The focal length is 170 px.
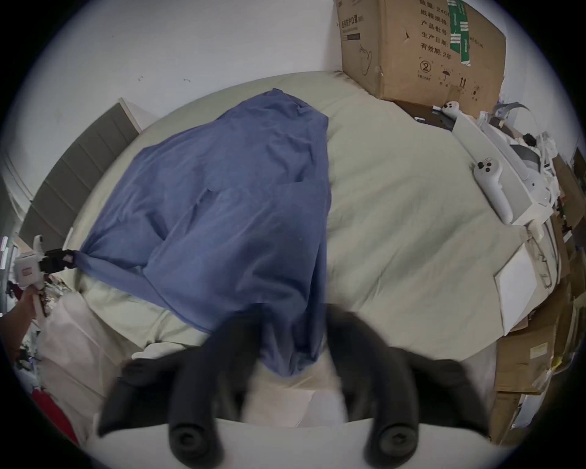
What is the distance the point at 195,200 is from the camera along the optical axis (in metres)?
0.225

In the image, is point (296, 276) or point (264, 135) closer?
point (296, 276)

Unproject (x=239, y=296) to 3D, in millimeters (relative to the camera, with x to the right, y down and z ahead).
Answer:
(-50, 57, 150)

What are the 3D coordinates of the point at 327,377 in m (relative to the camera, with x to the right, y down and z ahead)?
(0.028, 0.116, 0.109)

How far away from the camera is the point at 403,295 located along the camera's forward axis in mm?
131

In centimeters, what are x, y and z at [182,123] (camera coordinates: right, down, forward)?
(-41.6, -42.1, 48.2)

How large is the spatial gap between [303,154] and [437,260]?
0.219 metres

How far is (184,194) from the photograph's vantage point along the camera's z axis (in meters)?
0.237

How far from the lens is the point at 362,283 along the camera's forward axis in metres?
0.143

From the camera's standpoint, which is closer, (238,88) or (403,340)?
(403,340)

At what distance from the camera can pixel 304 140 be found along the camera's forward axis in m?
0.247

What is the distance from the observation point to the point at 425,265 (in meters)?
0.140

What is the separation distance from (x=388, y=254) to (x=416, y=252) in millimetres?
34

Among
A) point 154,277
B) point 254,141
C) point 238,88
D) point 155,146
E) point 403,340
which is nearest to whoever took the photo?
point 403,340

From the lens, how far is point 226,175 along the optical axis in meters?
0.225

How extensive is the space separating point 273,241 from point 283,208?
42mm

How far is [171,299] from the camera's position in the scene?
0.156 meters

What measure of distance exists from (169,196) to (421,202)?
1.237ft

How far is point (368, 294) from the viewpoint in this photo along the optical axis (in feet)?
0.451

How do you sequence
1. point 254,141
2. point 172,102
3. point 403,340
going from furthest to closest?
point 172,102
point 254,141
point 403,340

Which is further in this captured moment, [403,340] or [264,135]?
[264,135]

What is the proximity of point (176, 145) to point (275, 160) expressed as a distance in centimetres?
31.3

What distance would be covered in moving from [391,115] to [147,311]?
1.891ft
